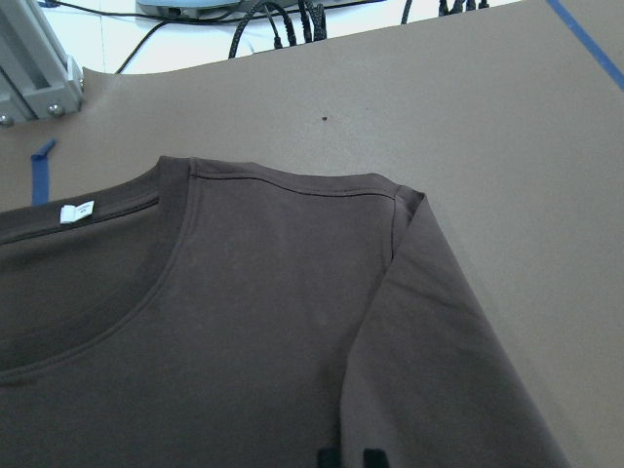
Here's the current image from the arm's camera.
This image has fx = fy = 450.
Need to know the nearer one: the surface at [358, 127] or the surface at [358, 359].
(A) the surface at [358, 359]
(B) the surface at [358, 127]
(A) the surface at [358, 359]
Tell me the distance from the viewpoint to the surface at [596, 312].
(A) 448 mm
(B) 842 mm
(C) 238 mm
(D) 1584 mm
(C) 238 mm
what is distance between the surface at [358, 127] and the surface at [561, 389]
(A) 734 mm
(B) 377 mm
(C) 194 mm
(C) 194 mm
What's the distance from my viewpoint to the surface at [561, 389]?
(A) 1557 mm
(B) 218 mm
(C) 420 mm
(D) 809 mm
(B) 218 mm
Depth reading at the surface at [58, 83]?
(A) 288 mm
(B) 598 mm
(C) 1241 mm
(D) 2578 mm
(A) 288 mm
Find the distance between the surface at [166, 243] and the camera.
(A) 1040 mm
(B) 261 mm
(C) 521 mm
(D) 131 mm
(B) 261 mm
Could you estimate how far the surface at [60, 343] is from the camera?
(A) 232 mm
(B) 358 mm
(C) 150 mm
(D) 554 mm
(A) 232 mm
